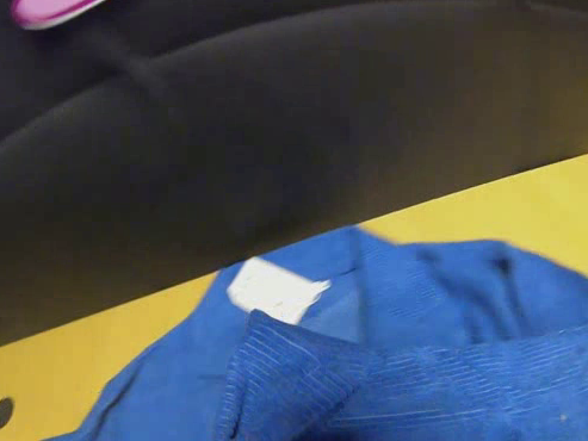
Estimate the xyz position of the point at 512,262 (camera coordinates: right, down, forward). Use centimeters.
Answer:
(18.2, 2.7, 27.6)

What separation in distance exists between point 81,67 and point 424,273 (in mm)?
314

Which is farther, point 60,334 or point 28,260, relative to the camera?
point 60,334

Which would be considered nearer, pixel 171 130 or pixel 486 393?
pixel 486 393

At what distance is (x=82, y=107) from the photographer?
248 millimetres

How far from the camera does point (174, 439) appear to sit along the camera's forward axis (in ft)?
0.74

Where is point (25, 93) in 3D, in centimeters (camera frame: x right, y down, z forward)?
(-19.0, -12.4, 22.4)

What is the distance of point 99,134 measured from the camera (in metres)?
0.27

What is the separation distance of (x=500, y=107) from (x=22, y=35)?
41.4cm

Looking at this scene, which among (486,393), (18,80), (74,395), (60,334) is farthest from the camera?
(60,334)

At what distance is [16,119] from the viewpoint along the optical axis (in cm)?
23.3

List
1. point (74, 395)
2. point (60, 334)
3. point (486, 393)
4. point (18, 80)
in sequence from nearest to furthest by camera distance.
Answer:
1. point (486, 393)
2. point (18, 80)
3. point (74, 395)
4. point (60, 334)

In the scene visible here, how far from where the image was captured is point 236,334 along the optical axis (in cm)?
29.8

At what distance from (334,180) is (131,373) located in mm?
278

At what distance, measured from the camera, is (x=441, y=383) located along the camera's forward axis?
0.17 metres

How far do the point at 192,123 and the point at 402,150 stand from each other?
189mm

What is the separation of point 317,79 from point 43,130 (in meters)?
0.22

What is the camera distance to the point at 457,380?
0.543 ft

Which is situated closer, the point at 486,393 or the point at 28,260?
the point at 486,393

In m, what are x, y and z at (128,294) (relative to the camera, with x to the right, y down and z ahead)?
(-0.185, 0.091, 0.390)

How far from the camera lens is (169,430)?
0.23 metres

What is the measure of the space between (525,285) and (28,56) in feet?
1.36

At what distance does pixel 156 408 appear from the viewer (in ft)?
0.84
